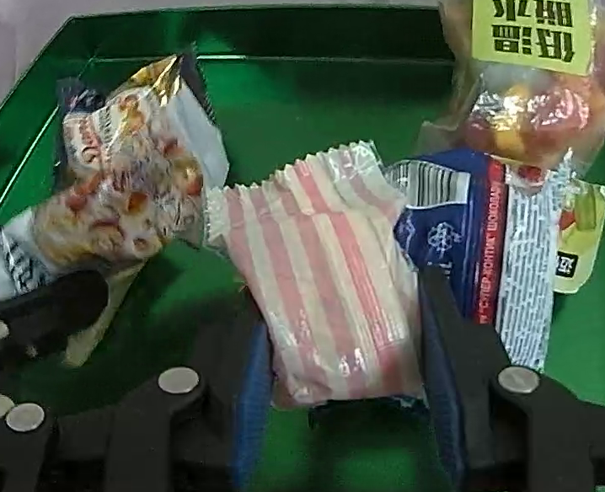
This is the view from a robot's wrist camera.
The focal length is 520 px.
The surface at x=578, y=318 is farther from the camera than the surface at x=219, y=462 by 3.2in.
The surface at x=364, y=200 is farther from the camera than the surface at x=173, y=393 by 1.4in.
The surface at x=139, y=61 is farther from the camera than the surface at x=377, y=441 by 4.6in.
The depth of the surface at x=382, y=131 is 8.3in.
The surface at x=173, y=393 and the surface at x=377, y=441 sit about 3.3in from each other.
